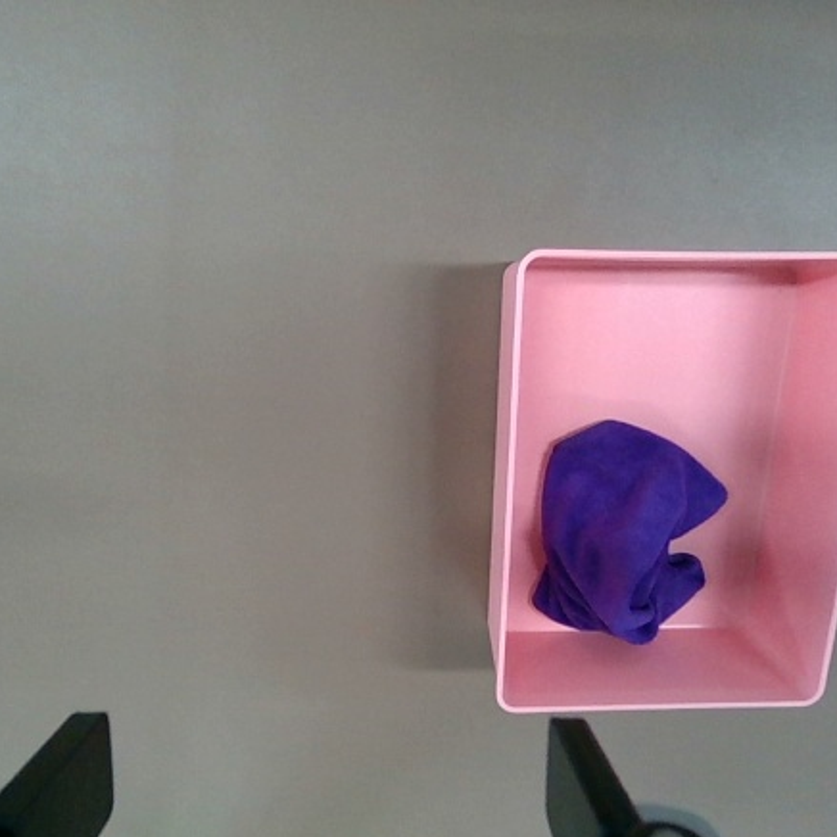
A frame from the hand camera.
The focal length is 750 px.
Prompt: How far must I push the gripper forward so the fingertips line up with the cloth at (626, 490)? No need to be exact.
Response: About 39 cm along the axis.

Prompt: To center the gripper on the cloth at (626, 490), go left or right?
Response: right

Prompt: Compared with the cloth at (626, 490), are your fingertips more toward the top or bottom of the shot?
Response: The fingertips are nearer the bottom of the shot than the cloth at (626, 490).

